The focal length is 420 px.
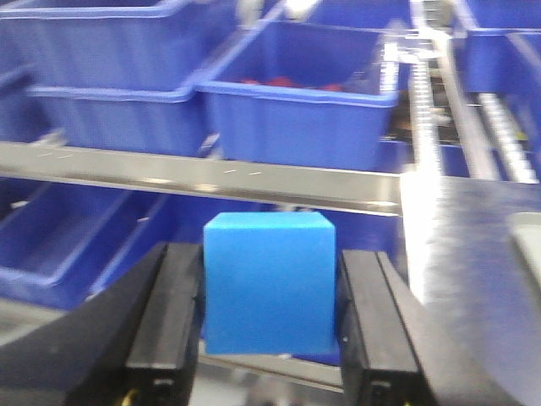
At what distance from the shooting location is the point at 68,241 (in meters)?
1.321

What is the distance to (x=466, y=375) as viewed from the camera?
0.233 ft

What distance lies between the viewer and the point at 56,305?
1123mm

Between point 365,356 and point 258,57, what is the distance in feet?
3.221

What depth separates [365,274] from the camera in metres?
0.105

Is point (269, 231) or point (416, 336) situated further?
point (269, 231)

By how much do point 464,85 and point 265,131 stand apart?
0.546 metres

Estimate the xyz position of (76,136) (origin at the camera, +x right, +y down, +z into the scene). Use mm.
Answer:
(-394, -103, 900)

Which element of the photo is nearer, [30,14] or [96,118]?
[30,14]

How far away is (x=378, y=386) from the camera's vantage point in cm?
7.6

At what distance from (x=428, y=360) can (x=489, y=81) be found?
105.4 cm

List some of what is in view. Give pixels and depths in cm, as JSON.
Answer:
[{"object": "blue block", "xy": [269, 291], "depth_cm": 11.1}]

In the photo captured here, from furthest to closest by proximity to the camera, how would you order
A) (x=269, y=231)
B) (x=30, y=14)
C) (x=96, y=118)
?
(x=96, y=118)
(x=30, y=14)
(x=269, y=231)

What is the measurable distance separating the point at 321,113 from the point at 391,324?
65.0cm

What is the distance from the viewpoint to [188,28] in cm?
79.6

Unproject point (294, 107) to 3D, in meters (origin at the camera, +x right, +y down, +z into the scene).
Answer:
(0.058, -0.132, 0.718)

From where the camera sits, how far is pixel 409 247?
51.8 centimetres

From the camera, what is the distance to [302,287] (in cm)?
11.1
